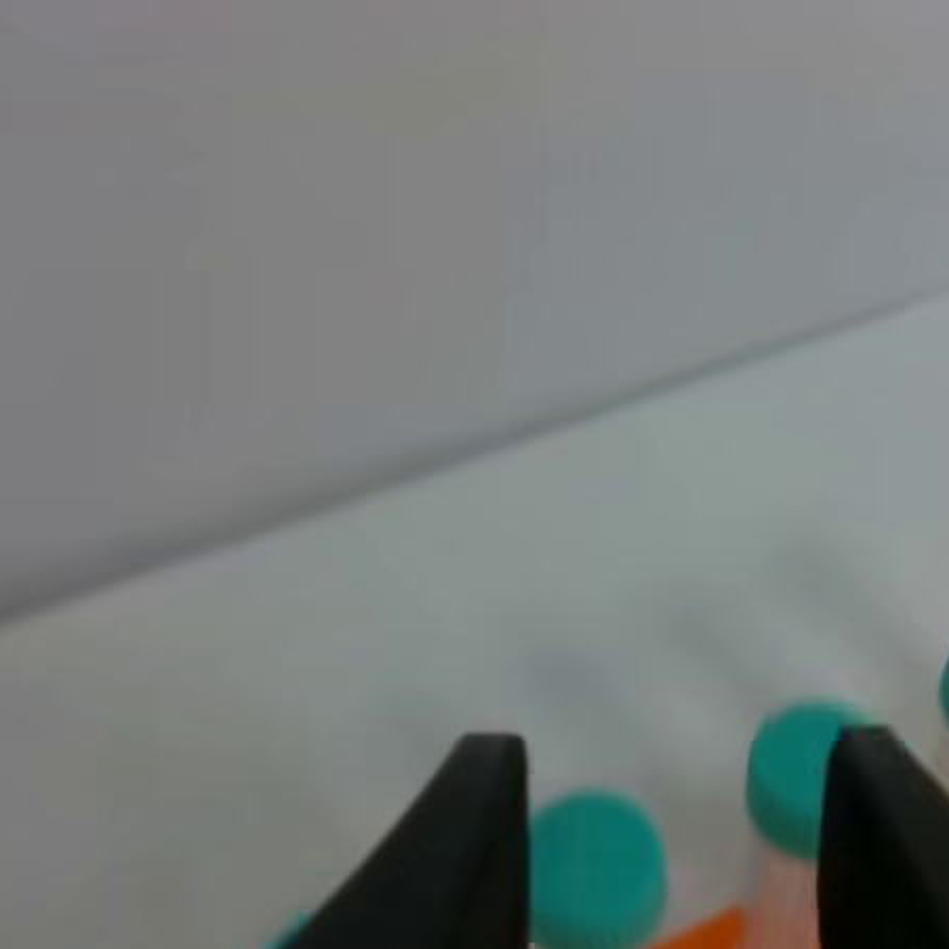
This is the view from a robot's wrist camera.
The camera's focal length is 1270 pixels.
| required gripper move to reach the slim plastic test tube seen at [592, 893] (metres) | 0.011 to the left, then 0.044 down, then 0.043 forward |
